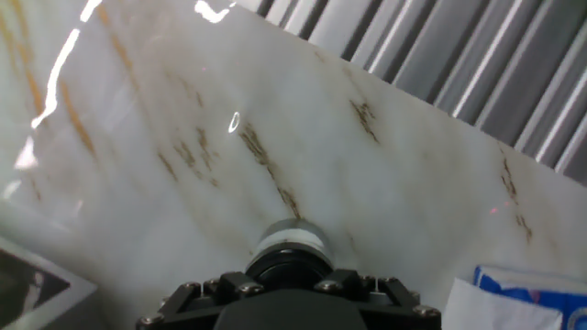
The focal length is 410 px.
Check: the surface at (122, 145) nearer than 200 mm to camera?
Nope
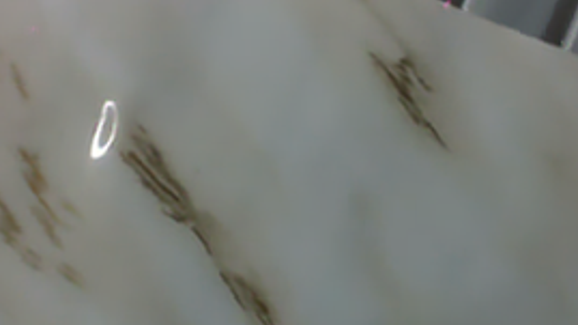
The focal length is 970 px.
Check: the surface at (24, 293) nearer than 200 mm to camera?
Nope
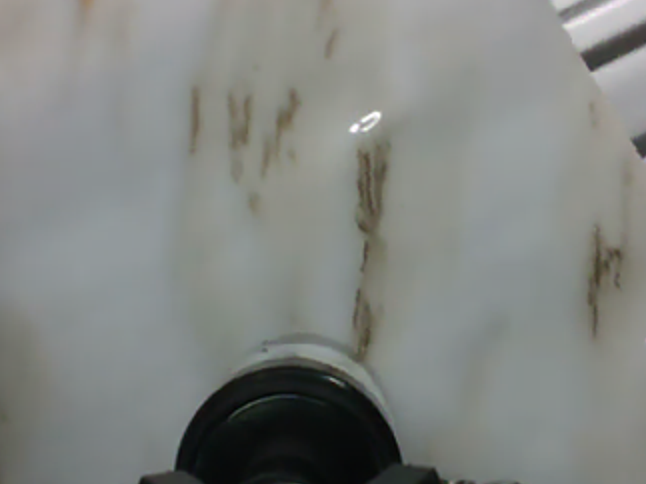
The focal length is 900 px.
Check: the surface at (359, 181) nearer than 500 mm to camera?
Yep
